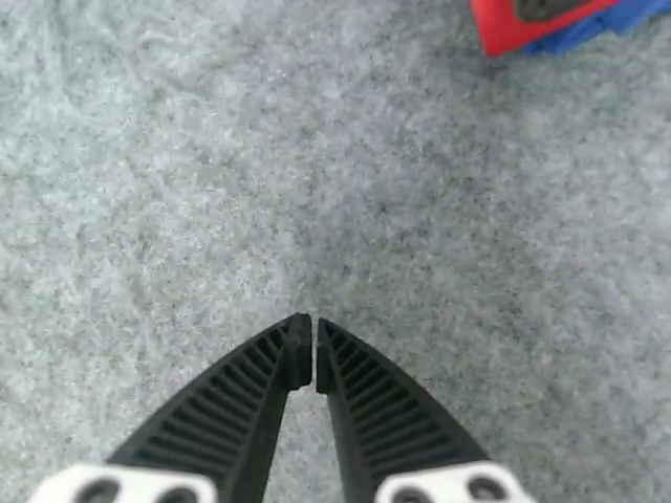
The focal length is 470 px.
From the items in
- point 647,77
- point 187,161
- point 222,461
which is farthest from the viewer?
point 187,161

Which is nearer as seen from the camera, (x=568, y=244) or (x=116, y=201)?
(x=568, y=244)

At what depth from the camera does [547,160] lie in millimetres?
118

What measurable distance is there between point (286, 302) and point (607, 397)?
83mm

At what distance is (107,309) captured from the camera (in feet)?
0.487

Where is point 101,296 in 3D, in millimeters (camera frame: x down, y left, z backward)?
(16, 71, -149)

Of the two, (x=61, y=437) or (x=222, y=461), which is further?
(x=61, y=437)

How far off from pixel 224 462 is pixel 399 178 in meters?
0.081

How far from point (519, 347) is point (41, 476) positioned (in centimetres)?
15.3

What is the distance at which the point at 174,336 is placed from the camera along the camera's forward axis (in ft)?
0.468

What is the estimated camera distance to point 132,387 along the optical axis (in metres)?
0.145

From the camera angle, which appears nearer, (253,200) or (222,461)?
(222,461)

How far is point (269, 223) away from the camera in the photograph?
13.6 cm

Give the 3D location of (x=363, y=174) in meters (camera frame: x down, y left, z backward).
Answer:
(-0.020, -0.009, -0.130)

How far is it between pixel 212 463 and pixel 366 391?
3.3 centimetres

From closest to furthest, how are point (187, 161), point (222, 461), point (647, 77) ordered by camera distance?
1. point (222, 461)
2. point (647, 77)
3. point (187, 161)

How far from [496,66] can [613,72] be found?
0.089ft

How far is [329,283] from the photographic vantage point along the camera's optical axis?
132 millimetres

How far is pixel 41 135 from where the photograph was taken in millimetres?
157

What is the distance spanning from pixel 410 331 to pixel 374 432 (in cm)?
4.4

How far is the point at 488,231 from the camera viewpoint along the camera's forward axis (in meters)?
0.121

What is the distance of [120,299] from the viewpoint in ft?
0.484

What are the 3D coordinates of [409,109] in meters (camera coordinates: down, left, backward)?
(-0.036, -0.021, -0.127)
